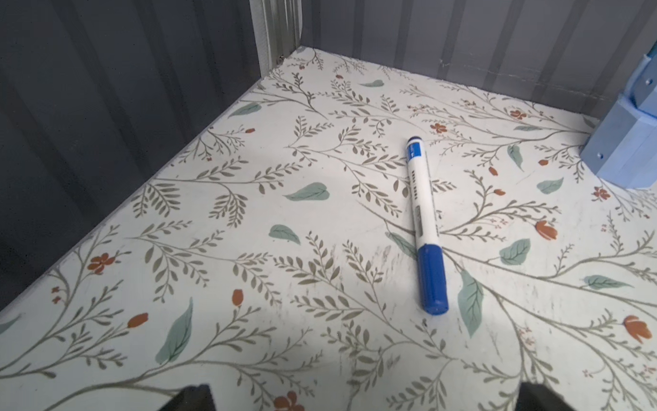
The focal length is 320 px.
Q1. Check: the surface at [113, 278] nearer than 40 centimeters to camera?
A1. yes

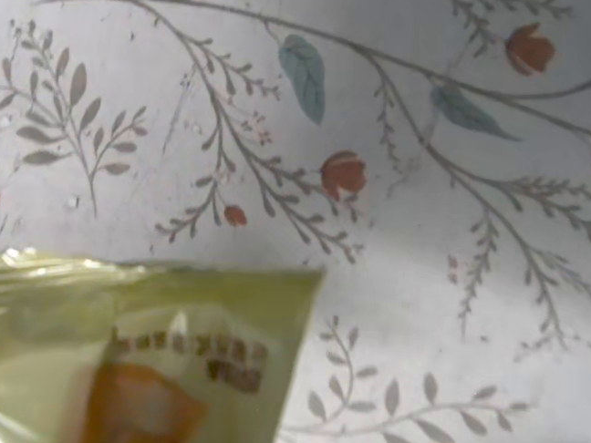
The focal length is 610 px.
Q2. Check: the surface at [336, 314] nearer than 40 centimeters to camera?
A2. yes

